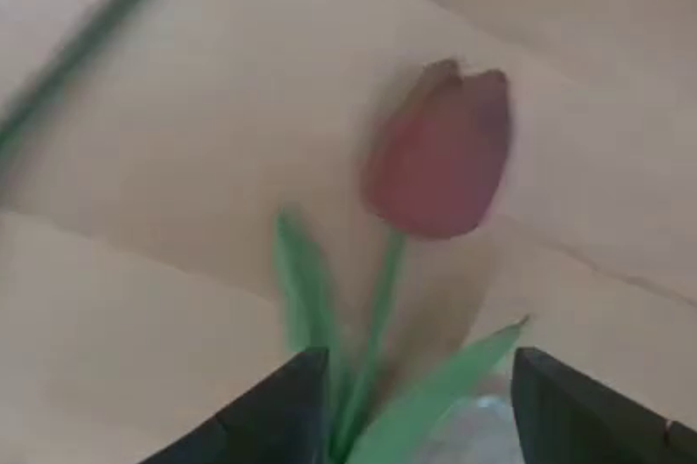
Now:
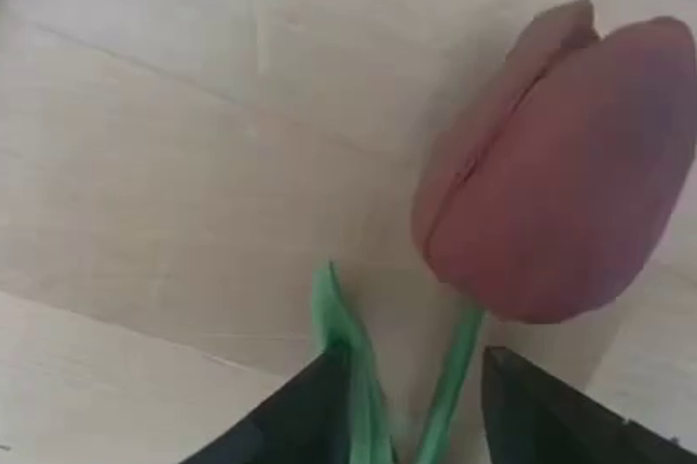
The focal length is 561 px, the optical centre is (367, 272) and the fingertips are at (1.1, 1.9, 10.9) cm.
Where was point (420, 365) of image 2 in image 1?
[361, 267]
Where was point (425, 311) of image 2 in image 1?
[361, 228]
